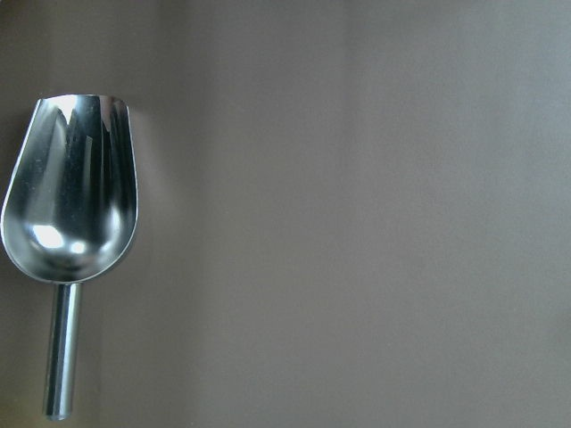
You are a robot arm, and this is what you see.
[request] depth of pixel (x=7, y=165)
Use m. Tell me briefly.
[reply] Pixel (x=7, y=165) is at a depth of 0.333 m.
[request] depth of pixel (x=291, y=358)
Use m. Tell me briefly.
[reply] Pixel (x=291, y=358) is at a depth of 0.349 m.
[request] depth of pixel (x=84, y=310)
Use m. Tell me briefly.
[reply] Pixel (x=84, y=310) is at a depth of 0.342 m.
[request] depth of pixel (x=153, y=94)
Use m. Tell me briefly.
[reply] Pixel (x=153, y=94) is at a depth of 0.336 m.
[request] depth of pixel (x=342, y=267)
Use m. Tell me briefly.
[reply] Pixel (x=342, y=267) is at a depth of 0.347 m.
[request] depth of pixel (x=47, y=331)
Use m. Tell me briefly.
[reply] Pixel (x=47, y=331) is at a depth of 0.341 m.
